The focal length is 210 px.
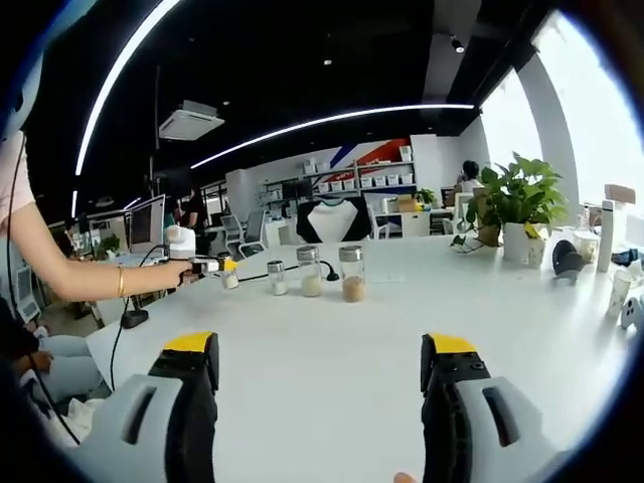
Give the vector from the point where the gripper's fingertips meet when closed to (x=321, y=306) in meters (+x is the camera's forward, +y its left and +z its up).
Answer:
(0.334, 0.006, -0.093)

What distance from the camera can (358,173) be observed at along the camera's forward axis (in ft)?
16.168

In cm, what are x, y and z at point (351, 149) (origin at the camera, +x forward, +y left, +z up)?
(499.4, -82.6, 231.4)

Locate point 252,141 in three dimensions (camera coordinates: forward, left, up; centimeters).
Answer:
(400.9, 142.7, 211.3)

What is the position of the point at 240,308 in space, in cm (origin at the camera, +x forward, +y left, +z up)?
(48.2, 19.4, -16.8)

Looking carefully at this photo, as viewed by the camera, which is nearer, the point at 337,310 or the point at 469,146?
the point at 337,310

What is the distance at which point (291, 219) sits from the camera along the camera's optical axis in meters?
4.283

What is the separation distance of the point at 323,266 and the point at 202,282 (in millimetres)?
470

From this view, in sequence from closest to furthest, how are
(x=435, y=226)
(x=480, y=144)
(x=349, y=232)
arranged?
(x=349, y=232) < (x=435, y=226) < (x=480, y=144)

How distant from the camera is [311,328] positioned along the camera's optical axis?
0.376 m

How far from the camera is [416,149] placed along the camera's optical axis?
4.342 metres

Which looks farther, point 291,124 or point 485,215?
point 291,124

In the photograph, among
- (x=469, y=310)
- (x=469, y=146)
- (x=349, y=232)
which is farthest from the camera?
(x=469, y=146)

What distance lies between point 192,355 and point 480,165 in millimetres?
4843

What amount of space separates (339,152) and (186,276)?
5.304 meters

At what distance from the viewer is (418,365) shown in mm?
230

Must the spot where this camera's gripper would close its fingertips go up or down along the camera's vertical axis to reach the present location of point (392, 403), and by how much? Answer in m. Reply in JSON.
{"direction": "down", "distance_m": 0.131}

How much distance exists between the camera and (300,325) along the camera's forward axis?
15.41 inches

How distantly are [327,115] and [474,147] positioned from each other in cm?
319.5

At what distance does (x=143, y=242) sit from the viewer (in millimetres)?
670

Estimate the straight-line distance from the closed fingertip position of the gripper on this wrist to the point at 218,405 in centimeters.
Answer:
21.8

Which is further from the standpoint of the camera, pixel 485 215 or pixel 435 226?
pixel 435 226

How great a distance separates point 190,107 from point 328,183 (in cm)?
377.6

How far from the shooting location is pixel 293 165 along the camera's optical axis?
17.787 ft

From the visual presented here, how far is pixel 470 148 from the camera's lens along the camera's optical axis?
3.467m

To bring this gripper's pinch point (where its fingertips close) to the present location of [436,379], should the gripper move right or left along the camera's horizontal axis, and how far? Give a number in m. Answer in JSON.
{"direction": "right", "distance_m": 0.035}

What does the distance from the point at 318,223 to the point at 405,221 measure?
1738mm
